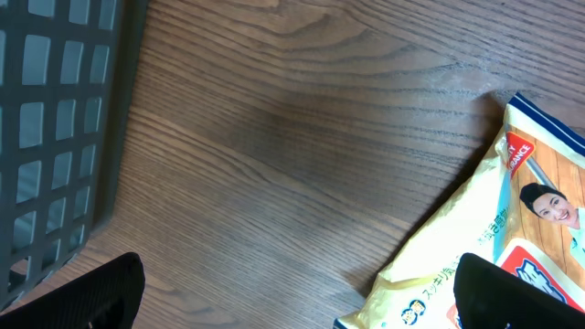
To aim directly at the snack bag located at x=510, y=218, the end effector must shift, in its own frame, down.
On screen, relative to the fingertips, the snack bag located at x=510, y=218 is higher.
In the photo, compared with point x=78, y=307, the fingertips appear higher.
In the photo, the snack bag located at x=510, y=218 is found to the right of the gripper.
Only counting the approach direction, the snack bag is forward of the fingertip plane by 7.8 cm.
